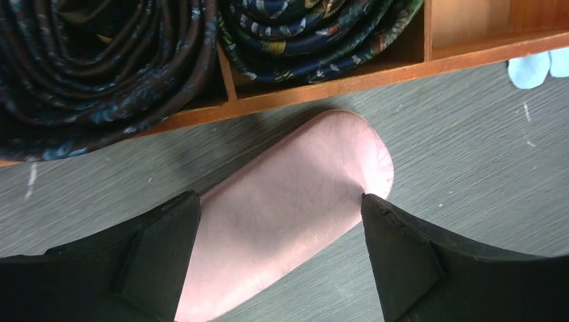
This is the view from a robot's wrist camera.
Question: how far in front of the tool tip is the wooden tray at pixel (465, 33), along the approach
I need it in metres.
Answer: Around 0.082 m forward.

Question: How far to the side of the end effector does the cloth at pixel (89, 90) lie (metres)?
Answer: 0.061 m left, approximately.

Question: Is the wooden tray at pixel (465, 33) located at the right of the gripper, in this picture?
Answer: yes

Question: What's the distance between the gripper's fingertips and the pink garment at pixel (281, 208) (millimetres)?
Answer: It's 6 mm.

